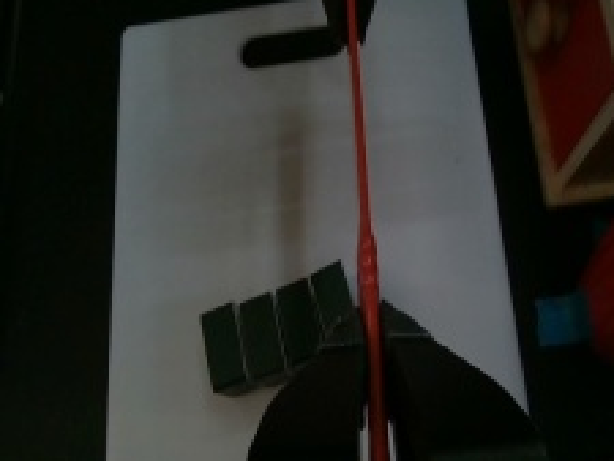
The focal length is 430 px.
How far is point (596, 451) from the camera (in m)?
0.265
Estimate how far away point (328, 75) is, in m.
0.338
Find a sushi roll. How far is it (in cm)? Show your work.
Pixel: (285, 328)
Endpoints: (278, 327), (319, 319)
Size in the image = √((319 − 278)² + (327 − 319)²) = 42 px
Real size ≈ 2.5 cm
Depth = focal length × real size / size in the image = 430 × 2.5 / 42 = 25.6 cm
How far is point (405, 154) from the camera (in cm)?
32.0
